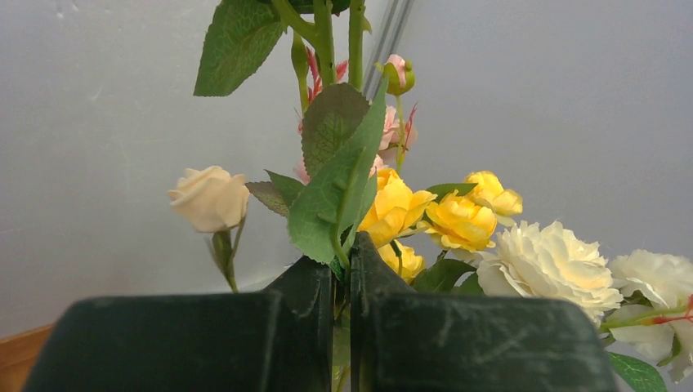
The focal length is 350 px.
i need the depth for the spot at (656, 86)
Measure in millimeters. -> 401 mm
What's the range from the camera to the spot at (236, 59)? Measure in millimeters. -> 102 mm
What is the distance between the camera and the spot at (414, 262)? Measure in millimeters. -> 226 mm
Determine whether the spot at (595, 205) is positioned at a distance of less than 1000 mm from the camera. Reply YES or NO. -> YES
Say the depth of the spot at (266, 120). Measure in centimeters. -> 55.2 cm
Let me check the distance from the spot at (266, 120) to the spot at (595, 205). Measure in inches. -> 18.7 in
